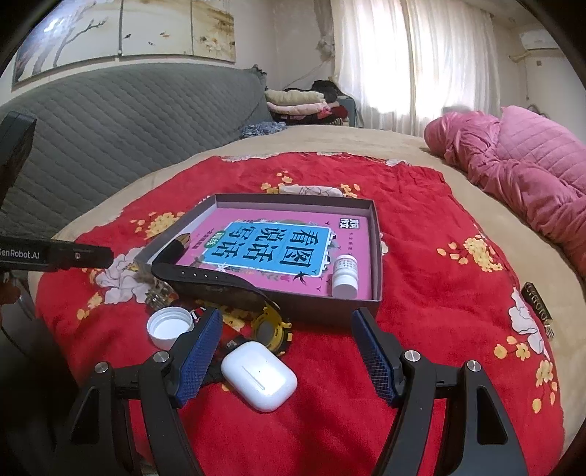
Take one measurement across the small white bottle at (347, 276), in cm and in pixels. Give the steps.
Physical span ≈ 2.6 cm
Endpoints: (332, 276), (358, 277)
Span in the image = √((358 − 332)² + (277 − 276)²) = 26 px
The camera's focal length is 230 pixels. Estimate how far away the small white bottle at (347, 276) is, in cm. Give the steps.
Depth = focal length × physical span ÷ span in the image = 230 × 2.6 ÷ 26 = 23.0 cm
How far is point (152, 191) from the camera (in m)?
0.552
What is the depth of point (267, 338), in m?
0.188
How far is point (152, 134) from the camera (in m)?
0.756
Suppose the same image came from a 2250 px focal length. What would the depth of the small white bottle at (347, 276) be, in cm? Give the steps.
Depth = focal length × physical span ÷ span in the image = 2250 × 2.6 ÷ 26 = 225.0 cm
